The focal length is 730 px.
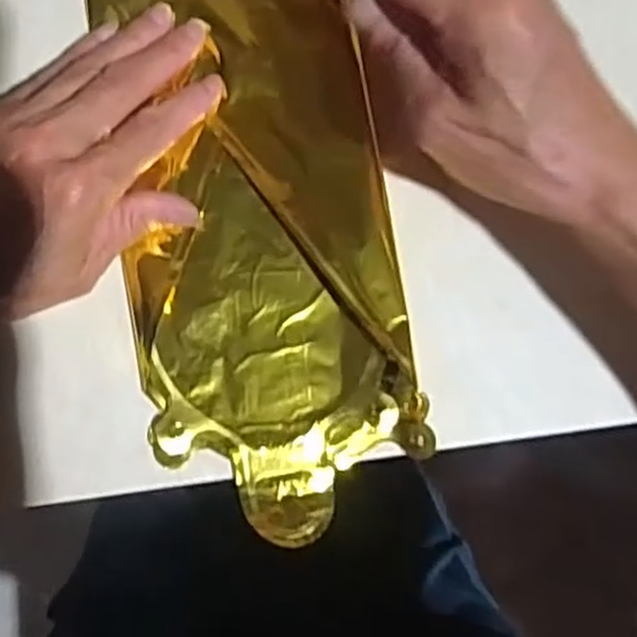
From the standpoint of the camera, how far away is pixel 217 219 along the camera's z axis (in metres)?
0.334

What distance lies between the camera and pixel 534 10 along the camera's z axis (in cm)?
26.7

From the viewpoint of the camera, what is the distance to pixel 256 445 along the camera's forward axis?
1.097ft

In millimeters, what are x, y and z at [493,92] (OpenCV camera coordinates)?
(61, -84, 267)

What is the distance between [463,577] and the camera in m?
0.559

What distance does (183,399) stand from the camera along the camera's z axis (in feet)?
1.079

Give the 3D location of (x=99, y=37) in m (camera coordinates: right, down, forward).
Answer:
(-0.107, -0.135, 0.320)

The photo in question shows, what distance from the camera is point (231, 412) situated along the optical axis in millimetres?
334

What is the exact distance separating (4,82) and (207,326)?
0.155 m

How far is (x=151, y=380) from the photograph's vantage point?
0.327 m

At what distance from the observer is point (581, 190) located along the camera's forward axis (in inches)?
11.07

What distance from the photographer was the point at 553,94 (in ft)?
0.884

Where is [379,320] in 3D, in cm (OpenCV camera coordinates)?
(2.3, -0.2, 33.4)

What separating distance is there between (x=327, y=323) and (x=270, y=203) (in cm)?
6.1

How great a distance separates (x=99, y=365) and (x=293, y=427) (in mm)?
91
